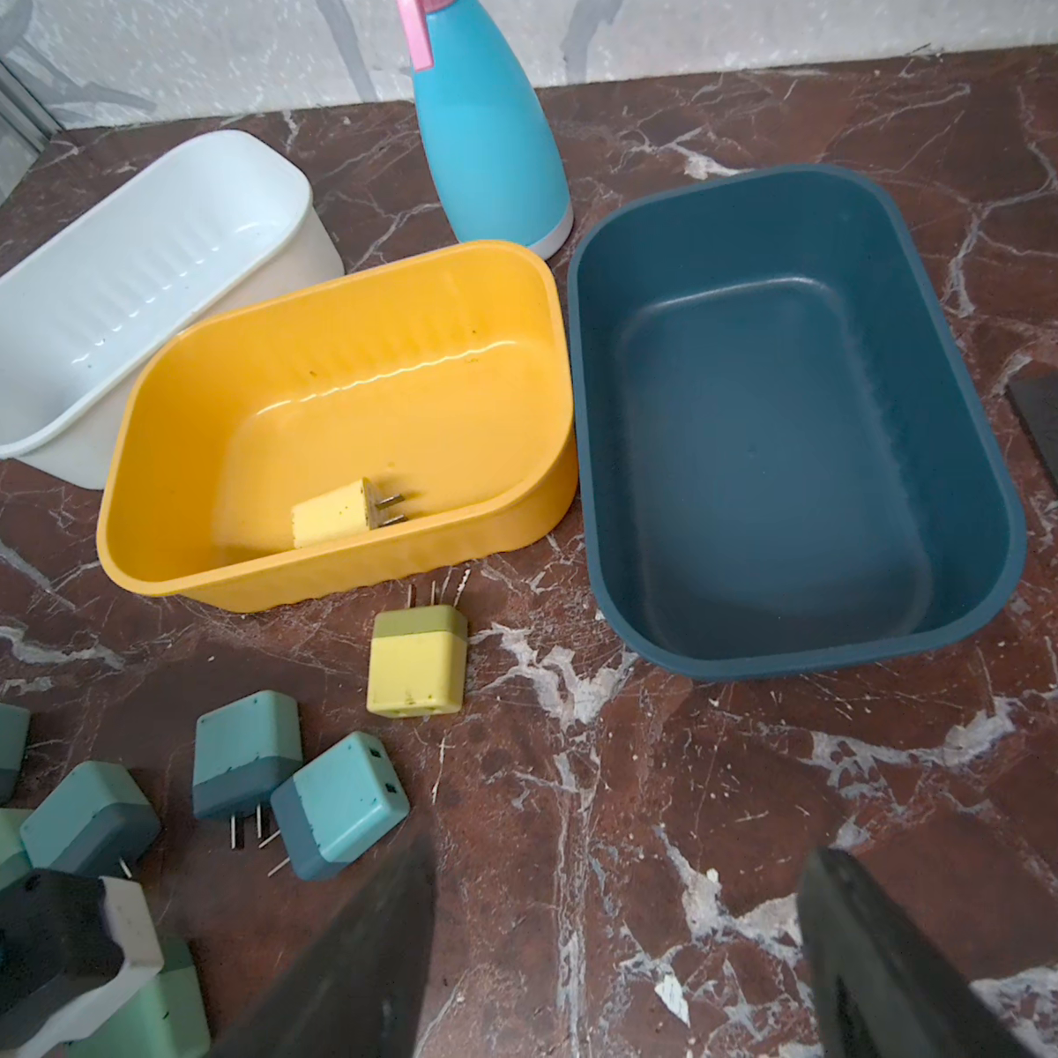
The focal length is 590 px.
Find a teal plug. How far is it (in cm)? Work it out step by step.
Pixel: (95, 824)
Opposite edges: (52, 791), (129, 865)
Size in the image = sqrt((129 - 52)^2 + (865 - 791)^2) = 107 px
True size: about 5.1 cm
Distance from the camera = focal length * true size / size in the image = 590 * 5.1 / 107 = 28.1 cm
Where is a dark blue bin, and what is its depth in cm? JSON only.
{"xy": [806, 531], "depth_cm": 29.5}
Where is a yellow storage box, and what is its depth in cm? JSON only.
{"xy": [395, 380], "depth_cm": 38.3}
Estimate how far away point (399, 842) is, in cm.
27.4
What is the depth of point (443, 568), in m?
0.328
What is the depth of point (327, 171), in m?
0.498
